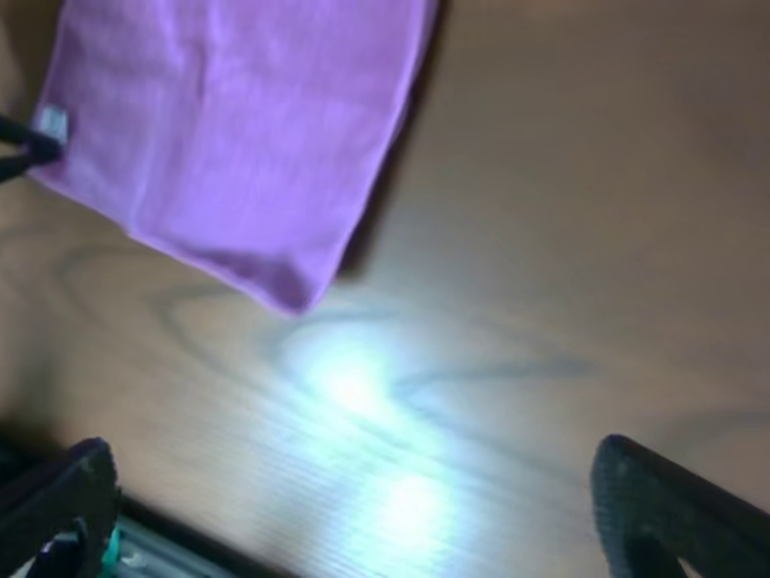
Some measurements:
Operator: With 12 o'clock as straight ahead, which is closer to the direction of the cloth at (231, 98) for a viewer in front of the camera looking back at it: 3 o'clock or 9 o'clock?
Robot: 3 o'clock
Operator: Is the horizontal gap from the cloth at (231, 98) to the right edge bigger than half the image width?
Robot: yes
